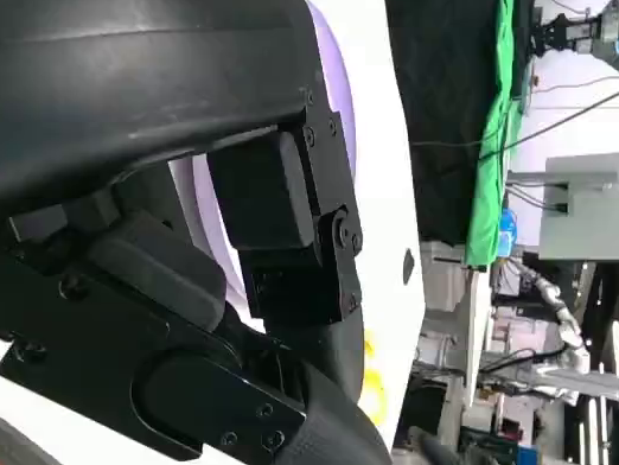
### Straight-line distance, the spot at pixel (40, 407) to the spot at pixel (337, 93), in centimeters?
29.2

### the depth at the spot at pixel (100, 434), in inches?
8.9

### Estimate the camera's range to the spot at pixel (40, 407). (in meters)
0.199

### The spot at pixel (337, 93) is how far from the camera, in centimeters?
37.6

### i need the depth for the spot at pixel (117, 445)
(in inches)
9.3

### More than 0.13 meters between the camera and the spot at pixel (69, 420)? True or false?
True

